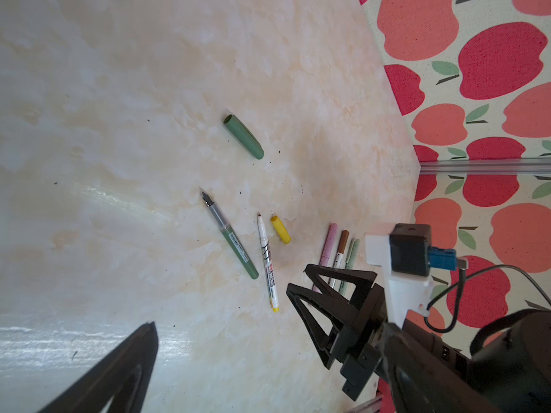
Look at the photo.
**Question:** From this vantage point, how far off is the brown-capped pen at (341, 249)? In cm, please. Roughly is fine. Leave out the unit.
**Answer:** 44

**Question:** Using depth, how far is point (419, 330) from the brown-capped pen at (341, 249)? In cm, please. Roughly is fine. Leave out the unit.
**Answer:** 23

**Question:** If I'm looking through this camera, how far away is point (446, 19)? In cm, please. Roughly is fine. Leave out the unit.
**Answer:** 45

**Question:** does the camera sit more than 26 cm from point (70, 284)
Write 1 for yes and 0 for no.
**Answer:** 0

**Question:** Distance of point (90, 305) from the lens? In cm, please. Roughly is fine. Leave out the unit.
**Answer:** 17

